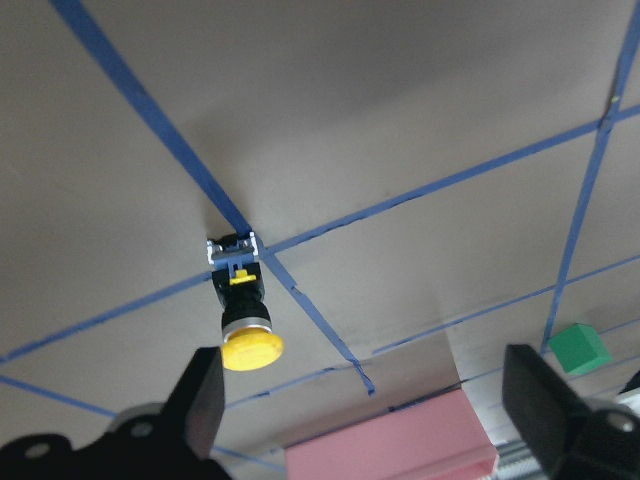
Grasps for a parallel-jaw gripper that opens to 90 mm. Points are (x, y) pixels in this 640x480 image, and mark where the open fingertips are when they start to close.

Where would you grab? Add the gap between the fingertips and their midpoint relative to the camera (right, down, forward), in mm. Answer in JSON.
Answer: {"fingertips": [[206, 328], [287, 304]], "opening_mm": 55, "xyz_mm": [-54, 52, 312]}

